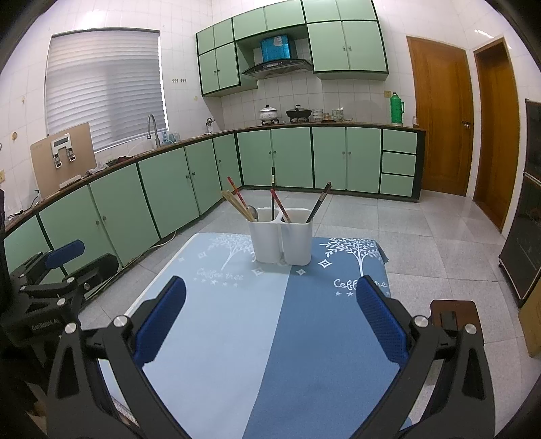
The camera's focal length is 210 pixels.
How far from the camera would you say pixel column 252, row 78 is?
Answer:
That's 2272 millimetres.
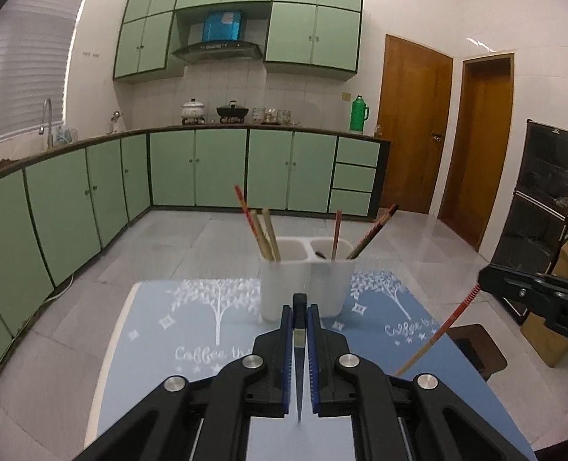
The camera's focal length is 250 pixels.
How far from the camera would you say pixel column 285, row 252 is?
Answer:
That's 397 millimetres.
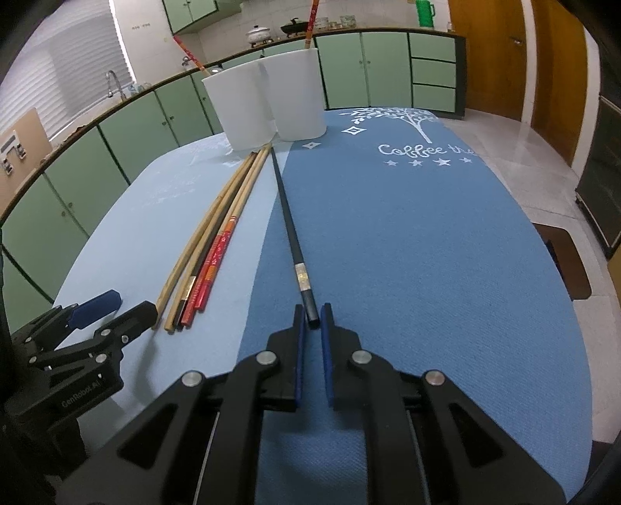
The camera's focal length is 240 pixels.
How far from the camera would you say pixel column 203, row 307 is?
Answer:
That's 146 millimetres.
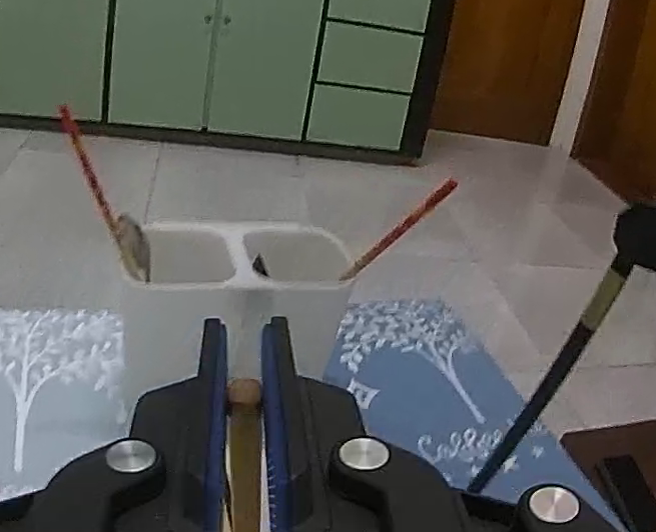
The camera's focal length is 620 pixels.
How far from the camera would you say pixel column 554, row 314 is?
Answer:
That's 1641 millimetres.
